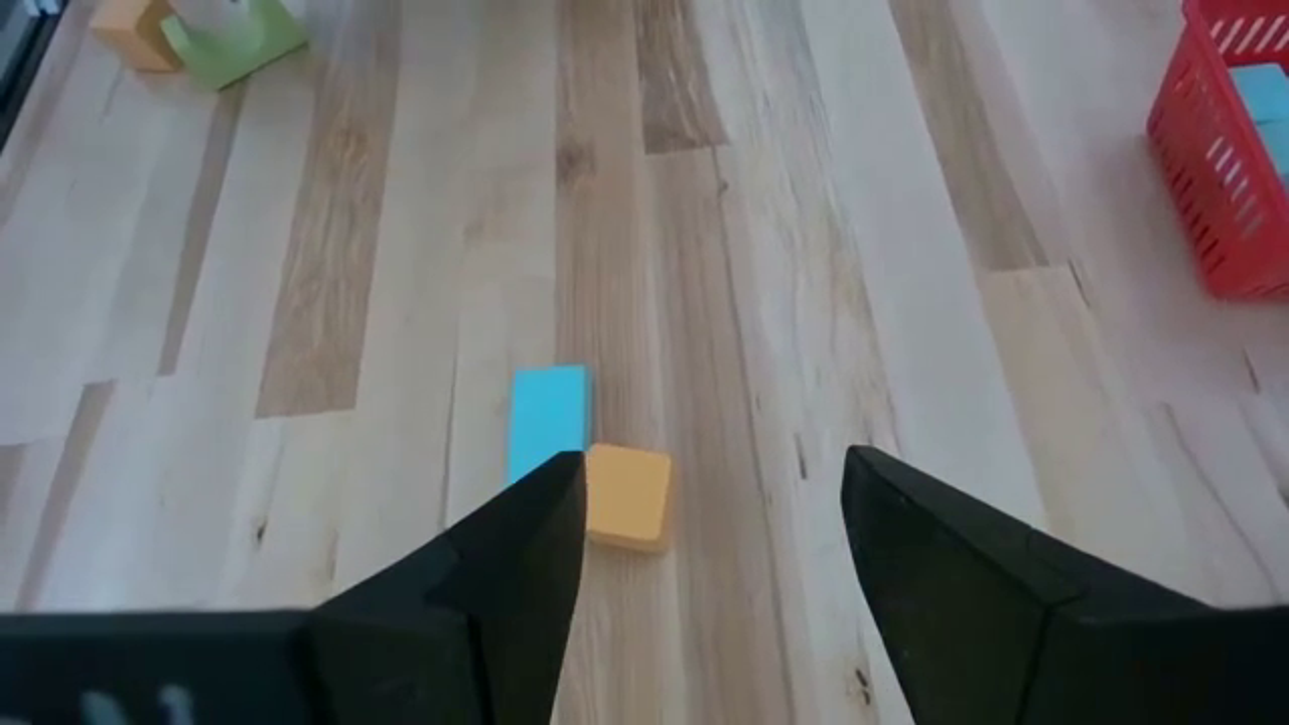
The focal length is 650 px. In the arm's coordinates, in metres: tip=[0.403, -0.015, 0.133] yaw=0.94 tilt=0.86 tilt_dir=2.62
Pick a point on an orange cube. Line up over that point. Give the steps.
Orange cube: at (627, 500)
Going straight down, the gripper lands at: (733, 602)
Error right in the image ≈ -0.032 m
Error up in the image ≈ 0.027 m
Image right, in the arm's axes = (cos(yaw), sin(yaw)) = (cos(0.94), sin(0.94)) = (0.590, 0.808)
Image up, in the arm's axes = (-sin(yaw), cos(yaw)) = (-0.808, 0.590)
Move = error right * image right + error up * image up = -0.032 * (0.590, 0.808) + 0.027 * (-0.808, 0.590) = (-0.041, -0.010) m
New position = tip + move = (0.403, -0.015) + (-0.041, -0.010) = (0.362, -0.025) m
Length of the move = sqrt((-0.041)^2 + (-0.010)^2) = 0.042 m
Lined up to begin with (within 0.02 m)? 0.042 >= 0.02, so no
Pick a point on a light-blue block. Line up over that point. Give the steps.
Light-blue block: at (548, 419)
Going straight down, the gripper lands at: (733, 602)
Error right in the image ≈ -0.065 m
Error up in the image ≈ 0.063 m
Image right, in the arm's axes = (cos(yaw), sin(yaw)) = (cos(0.94), sin(0.94)) = (0.590, 0.808)
Image up, in the arm's axes = (-sin(yaw), cos(yaw)) = (-0.808, 0.590)
Move = error right * image right + error up * image up = -0.065 * (0.590, 0.808) + 0.063 * (-0.808, 0.590) = (-0.089, -0.015) m
New position = tip + move = (0.403, -0.015) + (-0.089, -0.015) = (0.314, -0.030) m
Length of the move = sqrt((-0.089)^2 + (-0.015)^2) = 0.090 m
Lined up to begin with (within 0.02 m)? 0.090 >= 0.02, so no
